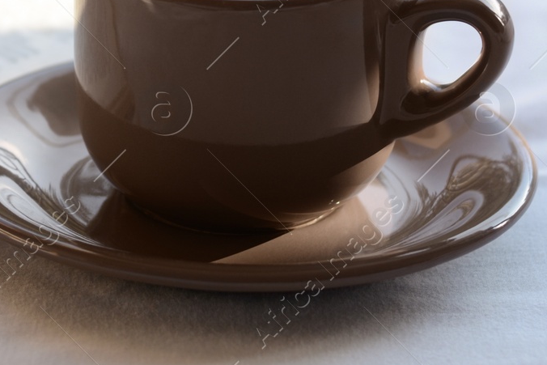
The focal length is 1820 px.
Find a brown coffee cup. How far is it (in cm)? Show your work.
Position in the image: (261, 63)
Opposite edges: (78, 78), (510, 44)
Size in the image = √((510 − 78)² + (78 − 44)²) = 433 px
Actual size ≈ 10.5 cm
Distance = focal length × actual size / size in the image = 1820 × 10.5 / 433 = 44.1 cm
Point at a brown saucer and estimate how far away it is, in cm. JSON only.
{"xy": [123, 240], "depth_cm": 44.5}
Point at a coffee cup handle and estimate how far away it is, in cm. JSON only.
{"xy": [406, 61], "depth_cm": 44.7}
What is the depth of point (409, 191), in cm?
47.2
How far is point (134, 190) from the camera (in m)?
0.46
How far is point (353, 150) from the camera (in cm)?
44.4
